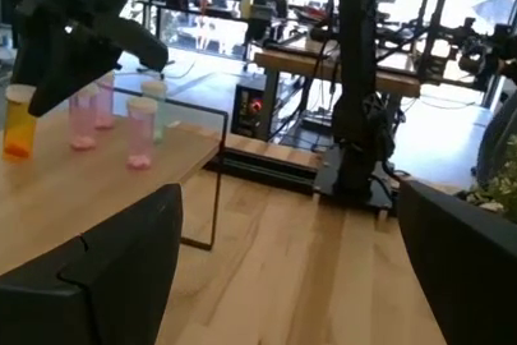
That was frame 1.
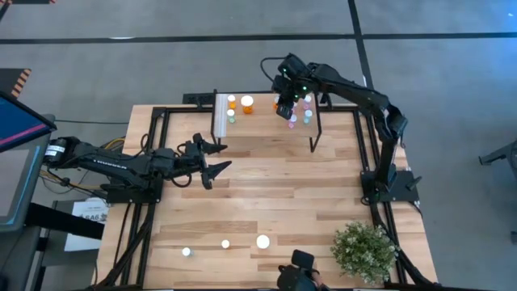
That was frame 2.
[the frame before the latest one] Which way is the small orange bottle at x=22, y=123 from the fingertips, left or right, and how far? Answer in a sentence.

For the fingers to line up with the small orange bottle at x=22, y=123, the hand should shift 20.0 cm to the left.

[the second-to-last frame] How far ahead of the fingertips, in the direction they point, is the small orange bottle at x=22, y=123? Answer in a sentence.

The axial distance from the jaws to the small orange bottle at x=22, y=123 is 22.3 cm.

